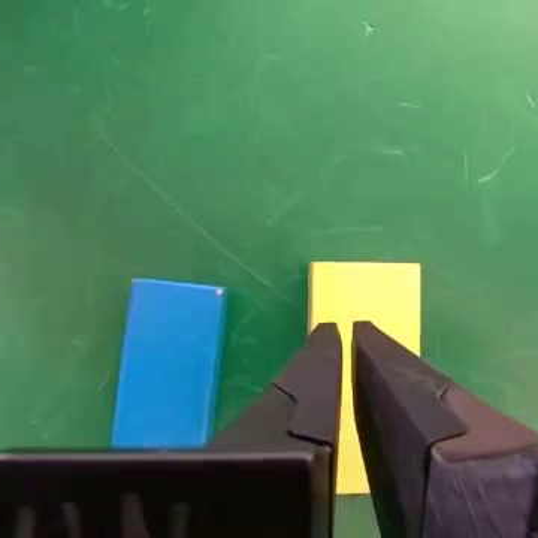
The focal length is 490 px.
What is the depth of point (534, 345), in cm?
14.5
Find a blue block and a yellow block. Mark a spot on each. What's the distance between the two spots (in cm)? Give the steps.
Blue block: at (169, 363), depth ≈ 12.7 cm
Yellow block: at (366, 293), depth ≈ 12.8 cm
Gap across the image ≈ 5.5 cm
Depth gap = 12.8 - 12.7 = 0.1 cm
Total distance = √(gap across the image² + depth gap²) = √(5.5² + 0.1²) = 5.5 cm
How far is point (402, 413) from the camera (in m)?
0.07
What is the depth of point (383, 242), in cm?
14.5
